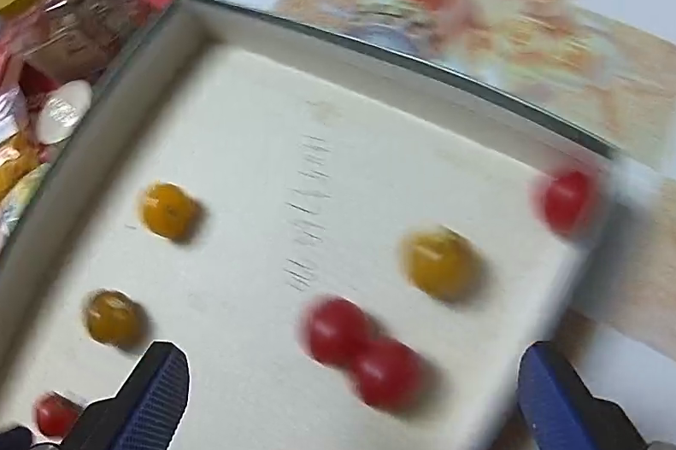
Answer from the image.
Any idea how wide the red tomato at (333,325) is? Answer: around 21 mm
Order the shallow white tray at (314,149) and the red tomato at (333,325) by distance to the camera: which is closest? Answer: the red tomato
how far is it the red tomato at (333,325) to the shallow white tray at (314,149) Answer: around 79 mm
